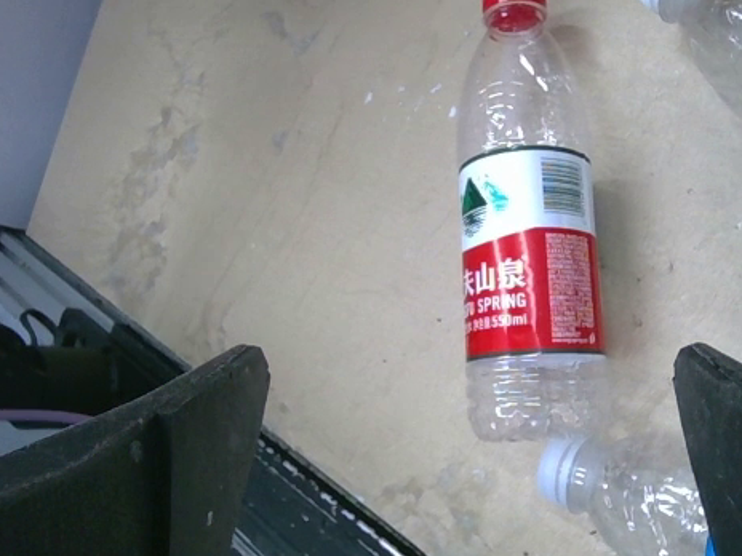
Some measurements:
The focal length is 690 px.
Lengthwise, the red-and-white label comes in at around 8.8 centimeters.
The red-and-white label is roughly 5.8 centimeters across.
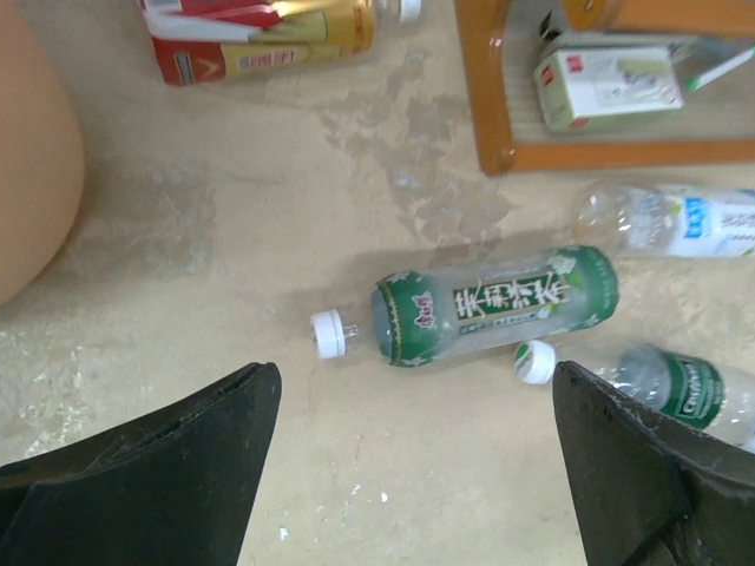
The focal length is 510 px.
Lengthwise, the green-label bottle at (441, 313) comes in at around 21.6 centimeters.
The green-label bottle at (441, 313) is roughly 5.8 centimeters across.
